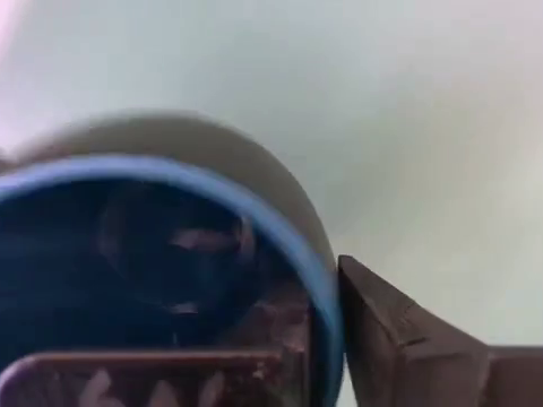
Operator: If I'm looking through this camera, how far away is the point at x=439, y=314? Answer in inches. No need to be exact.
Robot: approximately 7in
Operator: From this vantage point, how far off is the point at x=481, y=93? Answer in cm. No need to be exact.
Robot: approximately 15cm
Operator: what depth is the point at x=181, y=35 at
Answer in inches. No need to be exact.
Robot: approximately 7in
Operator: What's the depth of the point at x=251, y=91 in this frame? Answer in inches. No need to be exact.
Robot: approximately 7in
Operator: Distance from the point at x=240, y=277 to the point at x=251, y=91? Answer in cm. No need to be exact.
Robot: approximately 8cm
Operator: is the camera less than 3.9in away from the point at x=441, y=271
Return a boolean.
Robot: false
